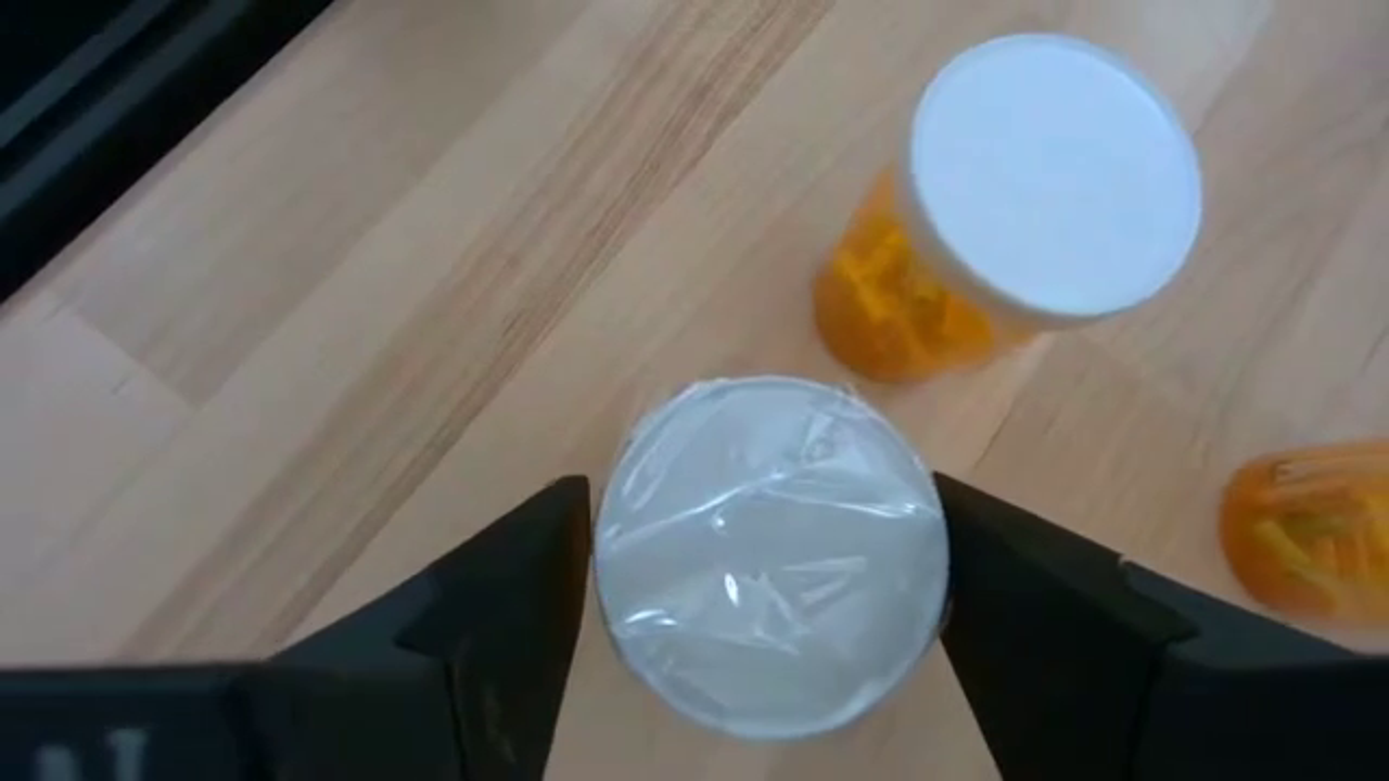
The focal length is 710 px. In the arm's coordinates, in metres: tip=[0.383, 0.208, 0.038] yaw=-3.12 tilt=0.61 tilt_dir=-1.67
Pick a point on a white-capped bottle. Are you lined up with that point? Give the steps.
White-capped bottle: at (773, 552)
Where the gripper would land, going straight down: (758, 511)
Offset right in the image ~ -0.001 m
Offset up in the image ~ -0.007 m
Image right, in the arm's axes = (cos(yaw), sin(yaw)) = (cos(-3.12), sin(-3.12)) = (-1.000, -0.022)
Image up, in the arm's axes = (-sin(yaw), cos(yaw)) = (0.022, -1.000)
Move = offset right * image right + offset up * image up = -0.001 * (-1.000, -0.022) + (-0.007) * (0.022, -1.000) = (0.001, 0.007) m
Goal = tip + move = (0.383, 0.208) + (0.001, 0.007) = (0.384, 0.215) m
Distance to move = sqrt(0.001**2 + 0.007**2) = 0.007 m
Lined up (within 0.02 m)? 0.007 < 0.02, so yes
